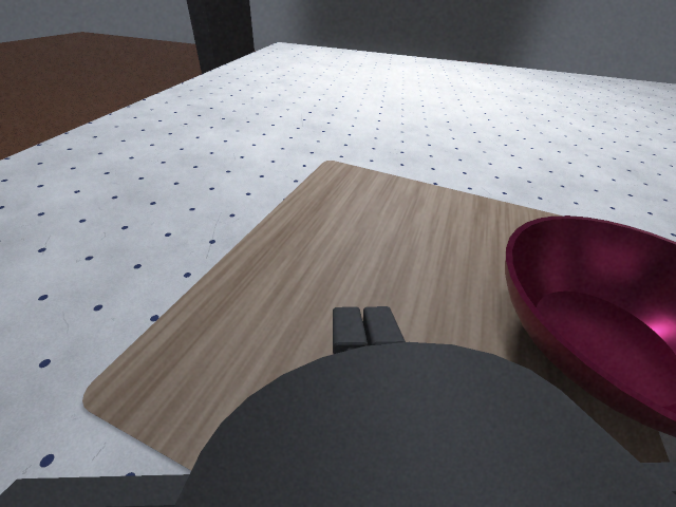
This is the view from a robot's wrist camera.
- Find the distance between the bowl at pixel <601, 310> and the camera. In m, please. Return JSON.
- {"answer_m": 0.167}
- Please compute the straight-line distance between the spot at <16, 368> and the bowl at pixel <601, 310>. In m, please. Return JSON.
- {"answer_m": 0.284}
- Is the camera closer to the spot at <420, 185> than to the spot at <126, 398>? Return JSON.
- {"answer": false}
- distance camera the spot at <341, 156>
In m, please. Return JSON.
- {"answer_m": 0.302}
- Can you measure the spot at <160, 311> to the spot at <126, 398>? In m, please. Return JSON.
- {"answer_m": 0.044}
